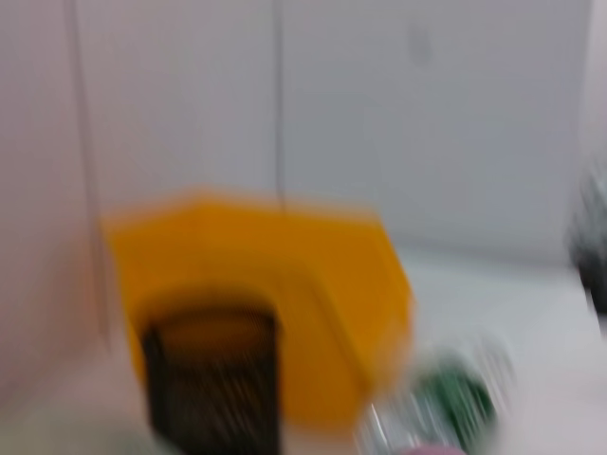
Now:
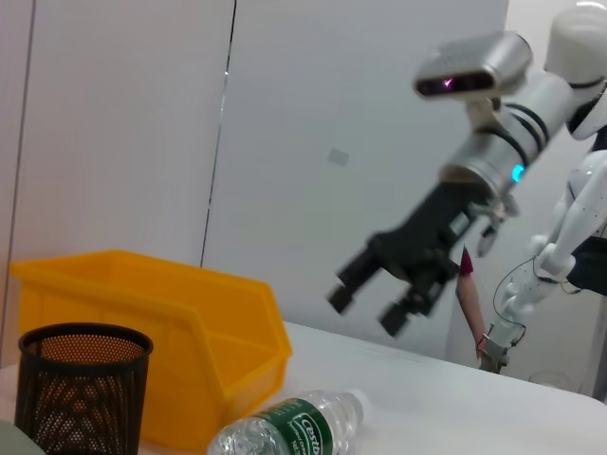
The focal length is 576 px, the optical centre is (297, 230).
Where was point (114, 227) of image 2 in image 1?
[197, 176]
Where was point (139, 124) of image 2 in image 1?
[207, 57]
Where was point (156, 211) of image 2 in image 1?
[236, 152]
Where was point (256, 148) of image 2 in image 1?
[330, 67]
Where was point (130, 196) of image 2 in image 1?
[208, 140]
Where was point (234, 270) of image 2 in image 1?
[321, 204]
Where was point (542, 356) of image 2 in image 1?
out of view
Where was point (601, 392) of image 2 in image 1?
out of view
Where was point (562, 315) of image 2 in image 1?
out of view
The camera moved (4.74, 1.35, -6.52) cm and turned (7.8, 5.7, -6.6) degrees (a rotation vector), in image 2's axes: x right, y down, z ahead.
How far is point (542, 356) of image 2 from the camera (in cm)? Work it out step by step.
Same point in image 1: out of view, so can't triangulate
Depth by eye ≈ 231.5 cm
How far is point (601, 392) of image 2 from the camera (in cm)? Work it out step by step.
Same point in image 1: out of view, so can't triangulate
Depth by eye ≈ 207.7 cm
